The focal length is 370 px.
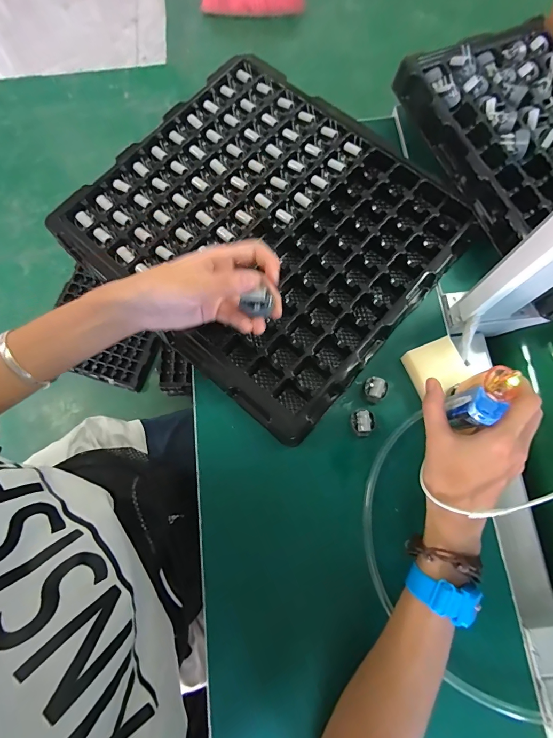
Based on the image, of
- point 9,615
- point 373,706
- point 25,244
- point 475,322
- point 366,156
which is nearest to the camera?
point 9,615

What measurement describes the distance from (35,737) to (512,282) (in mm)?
449

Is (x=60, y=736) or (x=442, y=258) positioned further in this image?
(x=442, y=258)

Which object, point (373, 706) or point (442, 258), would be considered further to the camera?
point (442, 258)

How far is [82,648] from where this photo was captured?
222mm

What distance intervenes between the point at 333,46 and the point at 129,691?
2.127 m

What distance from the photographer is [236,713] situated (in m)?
0.332

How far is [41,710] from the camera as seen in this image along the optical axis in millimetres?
191

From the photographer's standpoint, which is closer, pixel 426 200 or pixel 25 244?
pixel 426 200

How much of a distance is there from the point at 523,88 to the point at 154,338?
1074mm

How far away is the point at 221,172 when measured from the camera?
1.522ft

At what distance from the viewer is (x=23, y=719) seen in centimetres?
18.4

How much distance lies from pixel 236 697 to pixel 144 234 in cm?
49.2

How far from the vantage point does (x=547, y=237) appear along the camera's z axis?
0.919ft

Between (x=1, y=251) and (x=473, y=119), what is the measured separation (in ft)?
4.859

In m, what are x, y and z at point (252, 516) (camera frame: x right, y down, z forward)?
(-0.026, 0.161, 0.401)

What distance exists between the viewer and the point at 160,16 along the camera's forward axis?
5.290 feet

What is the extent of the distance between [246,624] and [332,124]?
0.584 m

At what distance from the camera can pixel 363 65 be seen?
63.33 inches

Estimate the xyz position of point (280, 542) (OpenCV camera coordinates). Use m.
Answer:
(0.004, 0.185, 0.392)

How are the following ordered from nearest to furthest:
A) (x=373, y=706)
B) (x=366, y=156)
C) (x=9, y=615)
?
(x=9, y=615) < (x=373, y=706) < (x=366, y=156)

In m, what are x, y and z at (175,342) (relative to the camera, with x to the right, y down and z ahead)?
(-0.114, -0.031, 0.415)

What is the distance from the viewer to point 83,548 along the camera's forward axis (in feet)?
0.894
